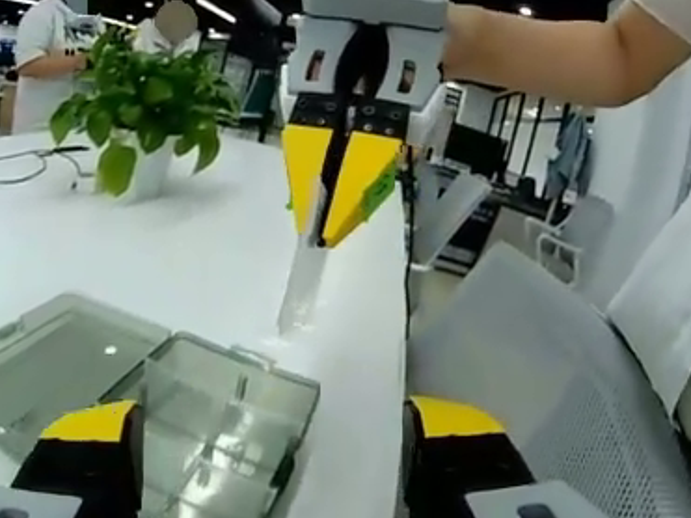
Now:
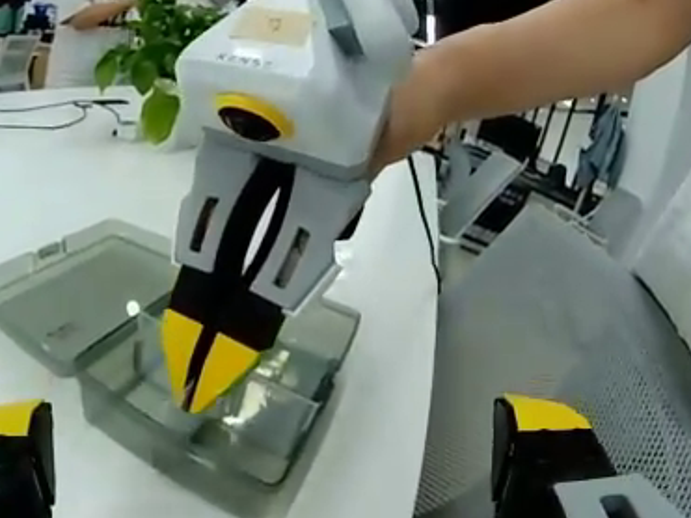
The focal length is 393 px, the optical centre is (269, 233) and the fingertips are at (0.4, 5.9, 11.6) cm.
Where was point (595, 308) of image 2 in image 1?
[568, 359]
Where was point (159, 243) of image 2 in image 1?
[116, 317]
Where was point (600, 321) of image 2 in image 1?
[573, 372]
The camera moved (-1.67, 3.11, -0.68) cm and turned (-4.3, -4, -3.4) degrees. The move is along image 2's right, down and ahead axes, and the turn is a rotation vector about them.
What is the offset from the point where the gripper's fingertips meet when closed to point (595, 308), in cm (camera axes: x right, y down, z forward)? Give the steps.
Match in image 1: (568, 359)
Lens distortion: too large to triangulate
Estimated depth ~ 21.6 cm
Right of the camera ~ 24.5 cm
Down from the camera ~ 5.6 cm
From the fingertips = (right, down, depth) - fingertips = (24.5, 5.6, 21.6) - (0.4, 5.9, 11.6) = (24.1, -0.3, 10.0) cm
Between the fingers? no
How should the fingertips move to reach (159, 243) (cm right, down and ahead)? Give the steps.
Match in image 1: (116, 317)
Lens distortion: too large to triangulate
Estimated depth ~ 32.7 cm
Right of the camera ~ -9.4 cm
Down from the camera ~ 0.8 cm
From the fingertips = (right, down, depth) - fingertips = (-9.4, 0.8, 32.7) - (0.4, 5.9, 11.6) = (-9.8, -5.1, 21.1) cm
Between the fingers? no
